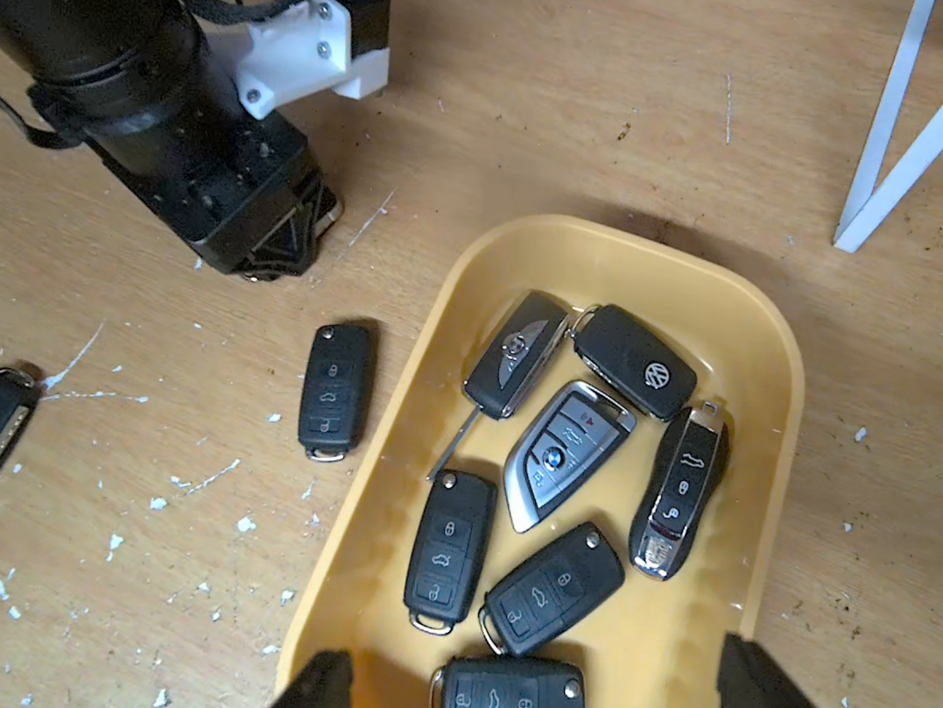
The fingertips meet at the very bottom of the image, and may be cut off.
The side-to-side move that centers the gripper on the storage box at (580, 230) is 2.7 cm to the right.
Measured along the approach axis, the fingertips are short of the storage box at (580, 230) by 21.3 cm.
